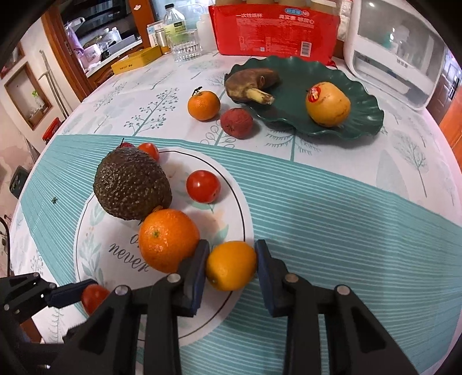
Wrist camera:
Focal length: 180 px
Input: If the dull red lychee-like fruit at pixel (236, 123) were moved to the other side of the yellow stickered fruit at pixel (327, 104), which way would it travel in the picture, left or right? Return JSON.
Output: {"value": "right"}
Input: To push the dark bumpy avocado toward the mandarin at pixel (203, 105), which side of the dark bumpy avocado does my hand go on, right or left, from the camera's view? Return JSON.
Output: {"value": "left"}
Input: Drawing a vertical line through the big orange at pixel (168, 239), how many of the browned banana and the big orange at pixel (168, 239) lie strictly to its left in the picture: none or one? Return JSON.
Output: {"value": "none"}
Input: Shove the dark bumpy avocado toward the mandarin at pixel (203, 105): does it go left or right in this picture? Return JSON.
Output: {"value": "right"}
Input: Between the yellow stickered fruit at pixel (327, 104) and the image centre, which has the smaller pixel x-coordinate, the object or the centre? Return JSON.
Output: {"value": "the centre"}
